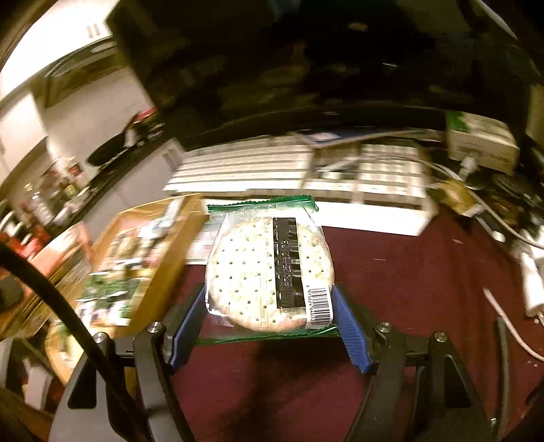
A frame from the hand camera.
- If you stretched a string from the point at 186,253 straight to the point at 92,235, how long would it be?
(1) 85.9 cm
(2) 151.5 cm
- 1
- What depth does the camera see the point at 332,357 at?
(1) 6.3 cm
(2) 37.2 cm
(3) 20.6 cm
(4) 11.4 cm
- 4
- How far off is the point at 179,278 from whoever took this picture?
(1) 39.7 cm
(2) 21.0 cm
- 2
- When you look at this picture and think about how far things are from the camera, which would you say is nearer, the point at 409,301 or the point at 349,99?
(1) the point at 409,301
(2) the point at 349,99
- 1
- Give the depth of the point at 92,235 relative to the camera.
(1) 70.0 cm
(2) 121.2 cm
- 1
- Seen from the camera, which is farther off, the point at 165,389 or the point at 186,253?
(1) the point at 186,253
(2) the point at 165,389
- 1
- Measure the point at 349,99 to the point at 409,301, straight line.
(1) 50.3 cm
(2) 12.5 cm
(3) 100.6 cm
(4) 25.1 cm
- 4
